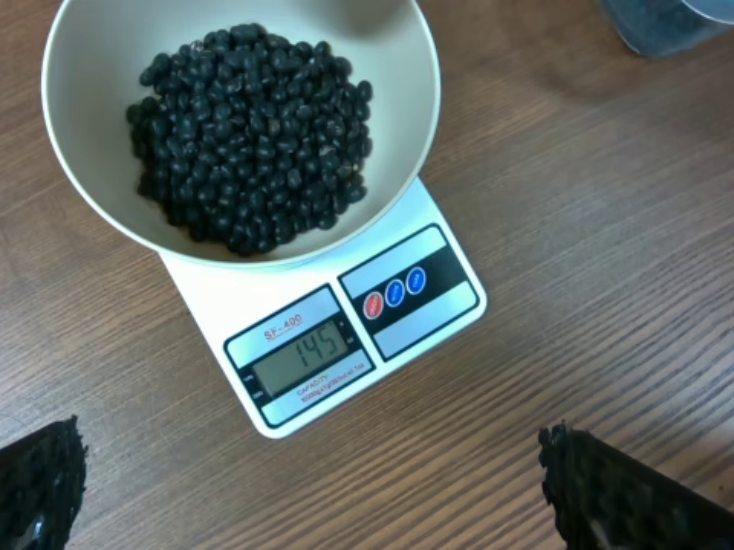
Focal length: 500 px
In this image, the depth of the white scale located at (x=315, y=327) is roughly 277mm.
In this image, the depth of the white bowl located at (x=112, y=32) is roughly 235mm.
In the photo, the white bowl located at (x=112, y=32) is found to the left of the gripper.
Measured sideways from the fingers, the position of the white scale located at (x=315, y=327) is 5mm to the left.
